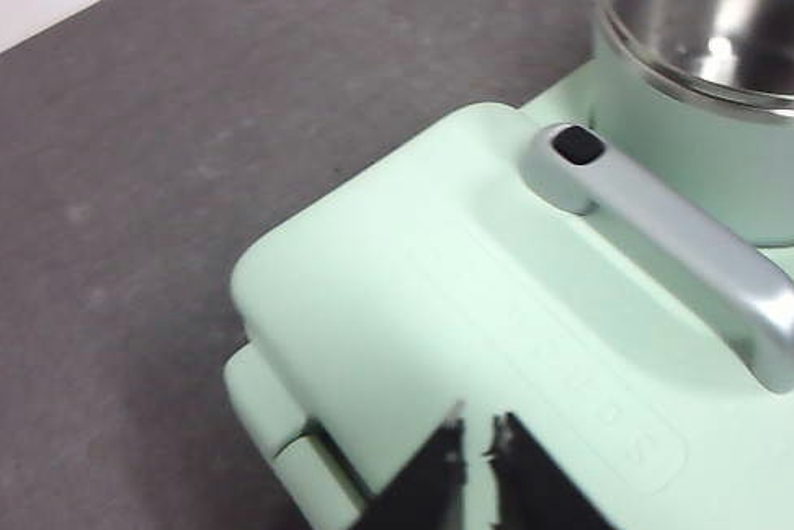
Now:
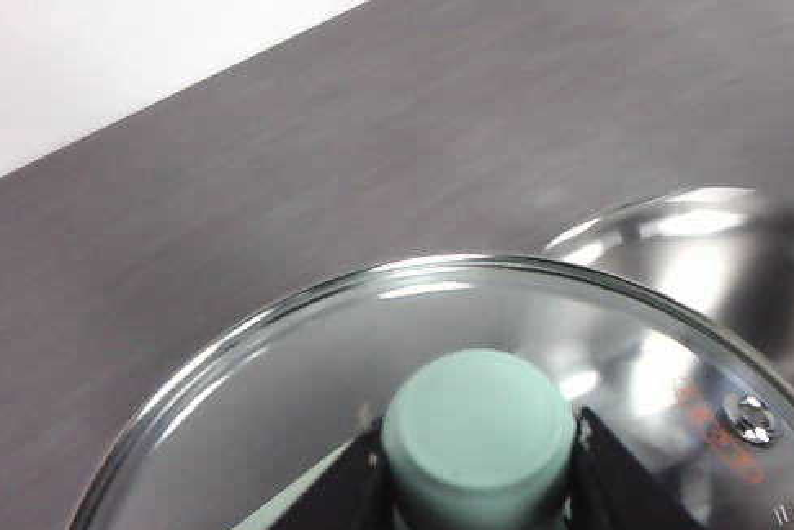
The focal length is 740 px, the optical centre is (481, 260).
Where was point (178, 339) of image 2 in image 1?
[292, 100]
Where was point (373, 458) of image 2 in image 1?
on the gripper
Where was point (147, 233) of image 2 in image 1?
[255, 25]
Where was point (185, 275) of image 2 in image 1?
[291, 54]
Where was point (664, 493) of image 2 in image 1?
on the gripper
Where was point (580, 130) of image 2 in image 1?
out of view
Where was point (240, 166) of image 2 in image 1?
out of view
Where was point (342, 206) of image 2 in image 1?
out of view
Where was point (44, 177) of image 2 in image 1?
out of view
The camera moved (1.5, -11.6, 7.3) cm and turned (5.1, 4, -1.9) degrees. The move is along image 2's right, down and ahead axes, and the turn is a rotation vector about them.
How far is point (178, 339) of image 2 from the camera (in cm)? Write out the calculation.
Same point in image 1: (292, 100)
Lens distortion: small
Corrected for the turn = (292, 100) rotated by (-5.1, -4, 1.9) degrees = (244, 158)
Disparity in y = 158 - 339 = -181 px
Pixels from centre = 158 - 260 = -102 px
Depth = (focal length × move down - pixels from centre × move ahead) / disparity = (740 × (-11.6) - (-102) × 7.3) / (-181) = (-8584 - (-744.6)) / (-181) = -7839.4 / (-181) = 43.3 cm
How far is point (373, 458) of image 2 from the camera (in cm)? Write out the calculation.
Same point in image 1: it moves with the camera, so can't triangulate
Depth ≈ 10.4 cm
